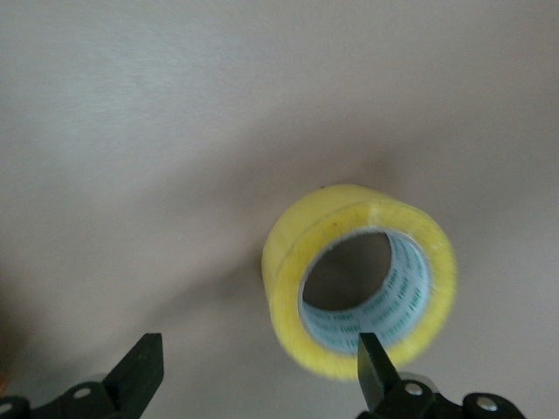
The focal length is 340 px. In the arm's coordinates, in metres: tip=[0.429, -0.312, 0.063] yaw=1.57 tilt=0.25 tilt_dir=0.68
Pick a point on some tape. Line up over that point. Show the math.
Tape: pixel (301, 262)
Where the gripper would land: (251, 282)
Offset right in the picture ≈ 0.023 m
Offset up in the picture ≈ 0.035 m
Picture right, in the arm's axes = (cos(yaw), sin(yaw)) = (cos(1.57), sin(1.57)) = (0.001, 1.000)
Picture up, in the arm's axes = (-sin(yaw), cos(yaw)) = (-1.000, 0.001)
Move = offset right × picture right + offset up × picture up = 0.023 × (0.001, 1.000) + 0.035 × (-1.000, 0.001) = (-0.035, 0.023) m
New position = tip + move = (0.429, -0.312) + (-0.035, 0.023) = (0.394, -0.289) m
Distance to move = √((-0.035)² + 0.023²) = 0.042 m
Lined up to begin with (within 0.02 m)? 0.042 ≥ 0.02, so no
